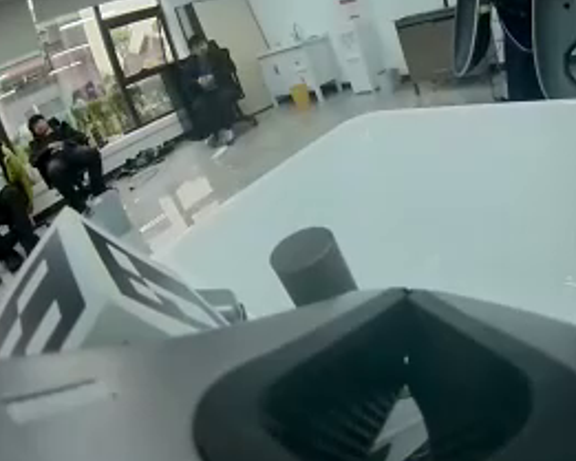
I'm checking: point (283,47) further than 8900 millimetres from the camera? No.
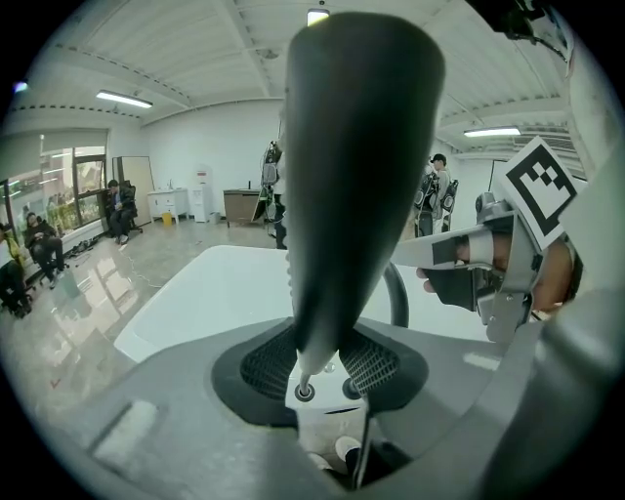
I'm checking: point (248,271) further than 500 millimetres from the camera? Yes.
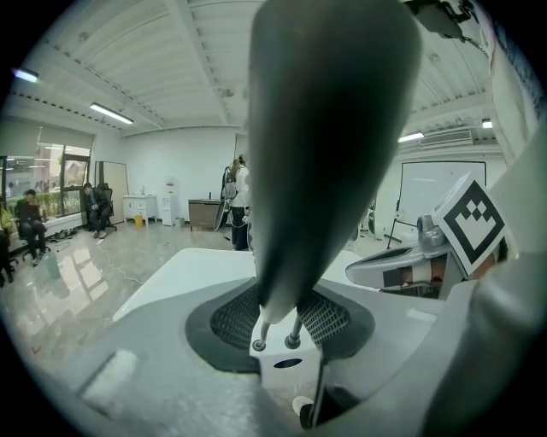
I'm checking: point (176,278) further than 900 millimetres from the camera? No.
